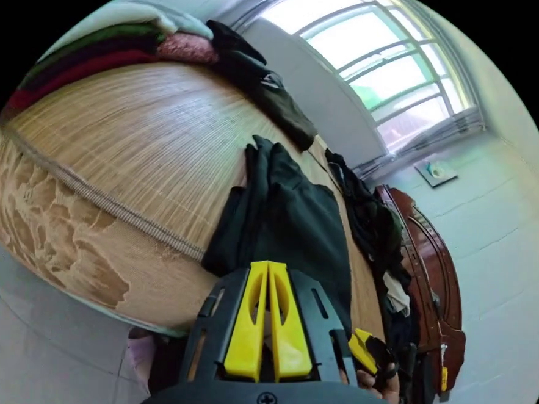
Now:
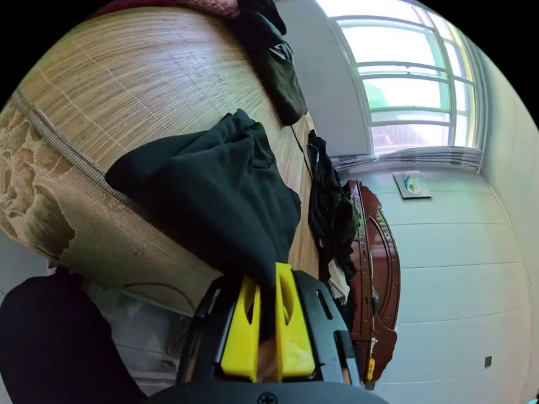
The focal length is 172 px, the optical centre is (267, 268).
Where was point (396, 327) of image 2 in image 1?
[463, 326]
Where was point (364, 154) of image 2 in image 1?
[380, 156]
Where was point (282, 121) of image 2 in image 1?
[299, 147]
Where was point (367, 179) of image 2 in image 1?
[393, 180]
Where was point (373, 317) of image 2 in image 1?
[438, 321]
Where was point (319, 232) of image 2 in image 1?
[366, 246]
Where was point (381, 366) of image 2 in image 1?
[454, 372]
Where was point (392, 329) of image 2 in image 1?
[459, 330]
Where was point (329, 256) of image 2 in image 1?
[382, 269]
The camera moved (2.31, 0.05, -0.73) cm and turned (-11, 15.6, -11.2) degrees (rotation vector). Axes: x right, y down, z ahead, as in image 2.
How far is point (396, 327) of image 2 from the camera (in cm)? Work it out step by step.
In image 1: (463, 326)
Lens distortion: too large to triangulate
Depth by eye ≈ 121.1 cm
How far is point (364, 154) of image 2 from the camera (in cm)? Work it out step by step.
In image 1: (380, 156)
Lens distortion: too large to triangulate
Depth by eye ≈ 182.1 cm
